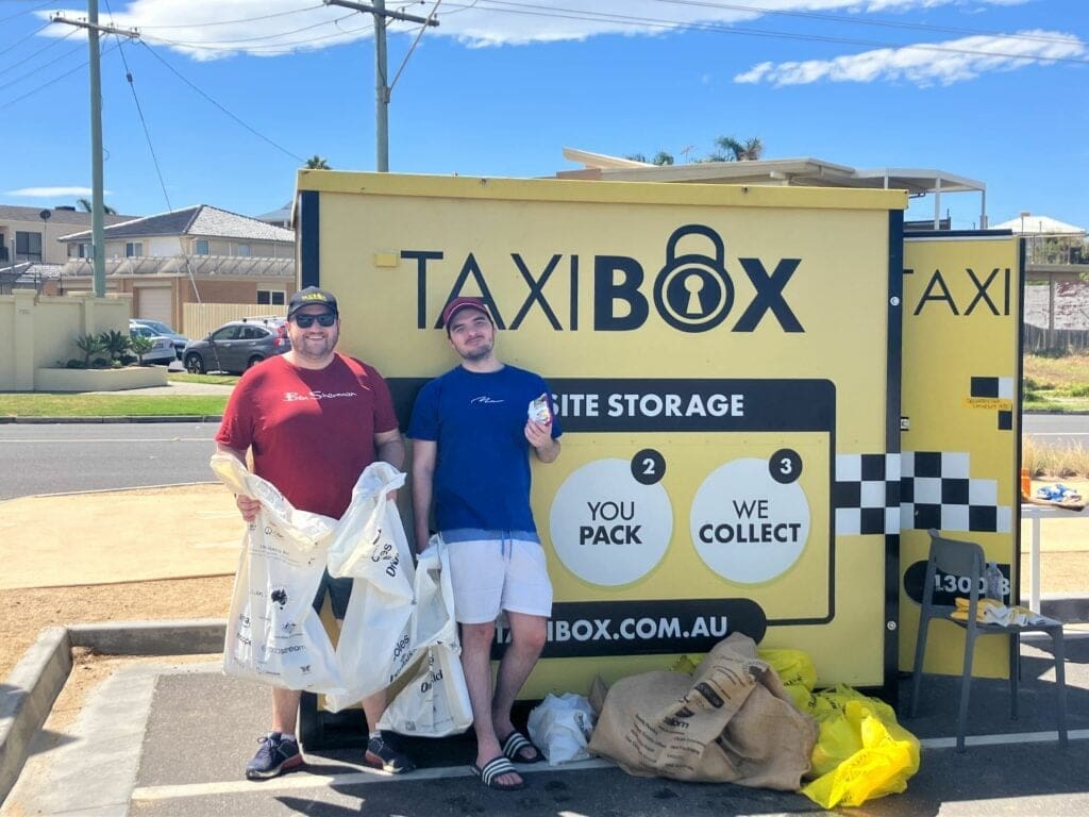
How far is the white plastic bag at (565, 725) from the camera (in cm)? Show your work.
Edge pixels: (561, 694), (561, 764)
True size ≈ 29.3 cm
Size in the image = 764 - 694 = 70 px
Focal length ≈ 1060 px
Distance = focal length · true size / size in the image = 1060 · 29.3 / 70 = 443.7 cm
